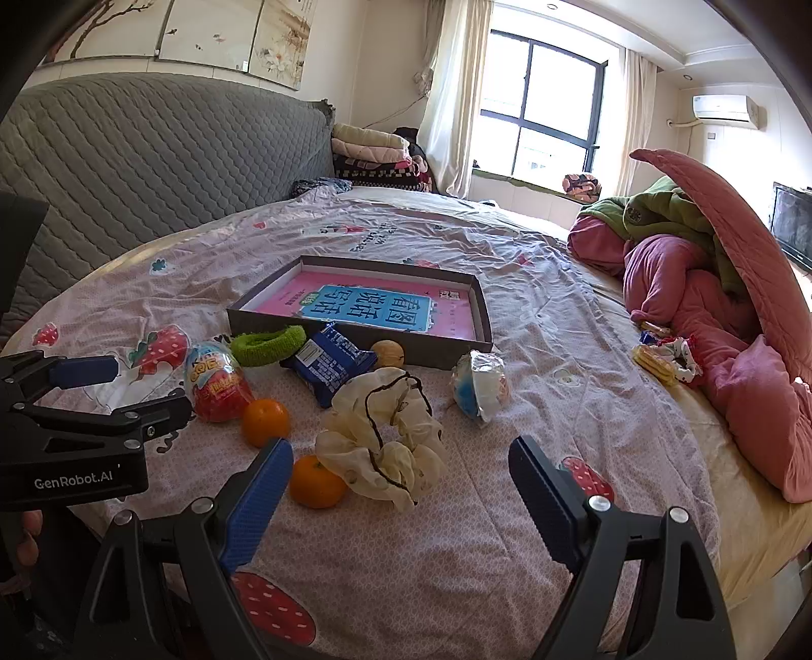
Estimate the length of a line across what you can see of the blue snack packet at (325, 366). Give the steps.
Actual size ≈ 5.3 cm
Opposite edges: (307, 383), (352, 343)
Size in the image = √((352 − 307)² + (383 − 343)²) = 60 px
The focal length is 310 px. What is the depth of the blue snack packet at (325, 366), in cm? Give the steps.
Distance from the camera = focal length × actual size ÷ size in the image = 310 × 5.3 ÷ 60 = 27.4 cm
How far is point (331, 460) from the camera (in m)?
0.169
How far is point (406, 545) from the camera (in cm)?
16.4
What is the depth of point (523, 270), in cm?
62.8
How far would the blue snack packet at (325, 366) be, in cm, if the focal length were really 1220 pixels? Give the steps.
Distance from the camera = focal length × actual size ÷ size in the image = 1220 × 5.3 ÷ 60 = 107.8 cm
